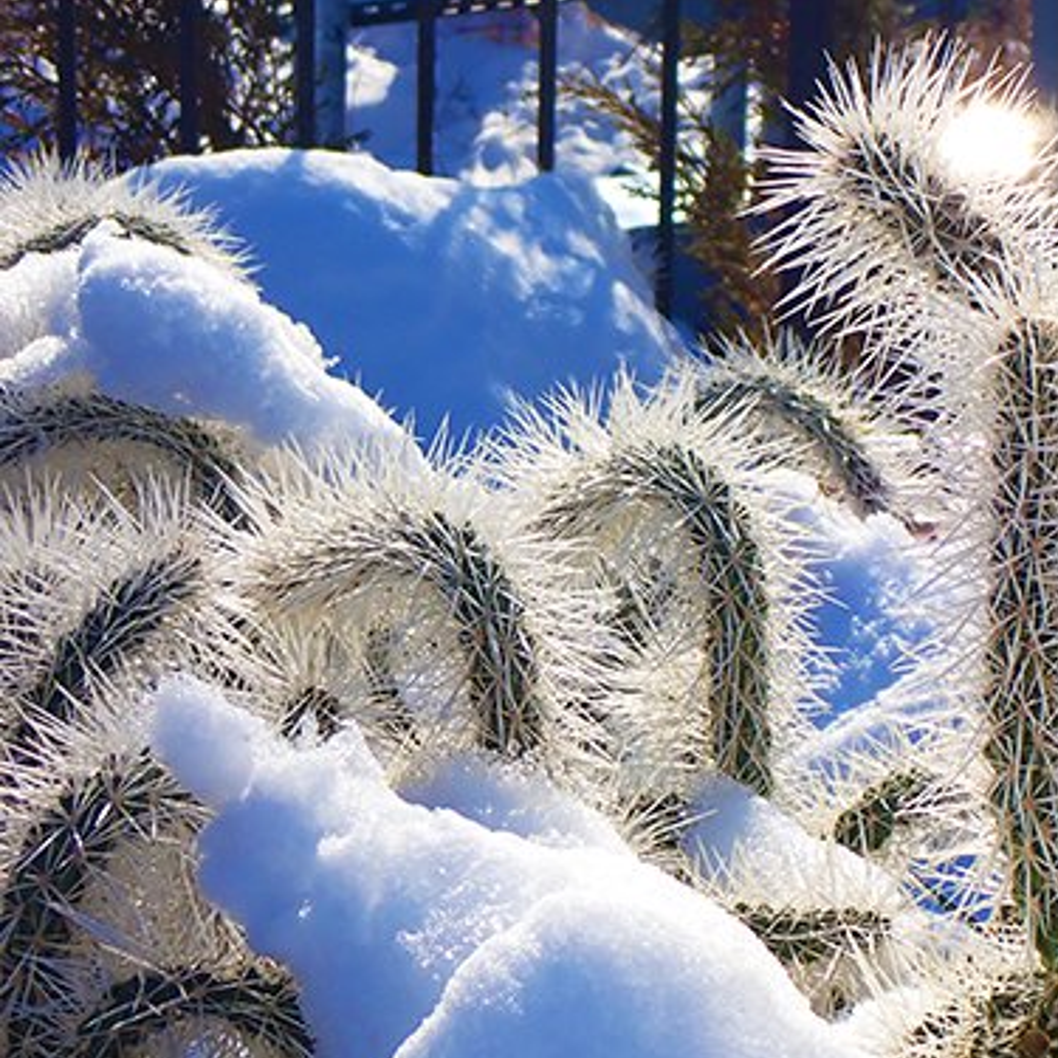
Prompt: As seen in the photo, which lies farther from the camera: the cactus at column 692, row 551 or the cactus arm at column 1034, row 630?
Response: The cactus, I'd say.

